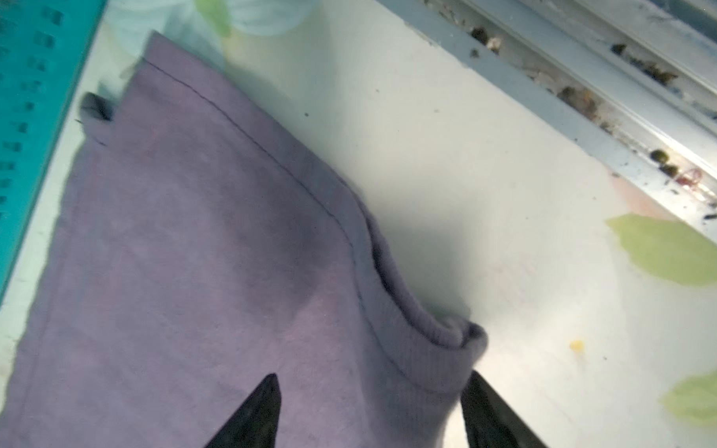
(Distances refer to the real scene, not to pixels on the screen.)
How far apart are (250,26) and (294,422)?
17.5 cm

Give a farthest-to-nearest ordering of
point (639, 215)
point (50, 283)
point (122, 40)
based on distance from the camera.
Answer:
point (50, 283) > point (122, 40) > point (639, 215)

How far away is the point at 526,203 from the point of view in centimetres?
10.0

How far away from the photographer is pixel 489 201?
10.3cm

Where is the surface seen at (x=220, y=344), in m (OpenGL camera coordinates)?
(-0.072, -0.059, -0.139)

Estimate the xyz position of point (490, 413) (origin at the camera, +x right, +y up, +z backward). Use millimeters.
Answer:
(36, -48, -71)

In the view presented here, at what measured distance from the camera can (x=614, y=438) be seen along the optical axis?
99 millimetres

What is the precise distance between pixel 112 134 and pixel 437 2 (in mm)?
168

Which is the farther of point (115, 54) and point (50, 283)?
point (50, 283)

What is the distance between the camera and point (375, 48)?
10.8 centimetres

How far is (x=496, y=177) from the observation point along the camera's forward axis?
0.10 metres

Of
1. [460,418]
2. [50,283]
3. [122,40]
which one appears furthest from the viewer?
[50,283]

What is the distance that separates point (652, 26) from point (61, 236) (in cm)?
32.5

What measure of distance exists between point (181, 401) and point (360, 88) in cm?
18.2

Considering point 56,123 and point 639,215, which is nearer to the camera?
point 639,215

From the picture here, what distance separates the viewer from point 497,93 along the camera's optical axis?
9.9cm

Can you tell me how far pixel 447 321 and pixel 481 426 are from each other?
37 millimetres

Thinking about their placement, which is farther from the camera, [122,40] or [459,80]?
[122,40]

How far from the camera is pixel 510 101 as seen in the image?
9.8 cm

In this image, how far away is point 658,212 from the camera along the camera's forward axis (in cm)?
8.9

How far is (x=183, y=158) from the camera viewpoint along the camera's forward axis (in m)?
0.13

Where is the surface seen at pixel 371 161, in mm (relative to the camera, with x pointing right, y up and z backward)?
(6, 25, -113)
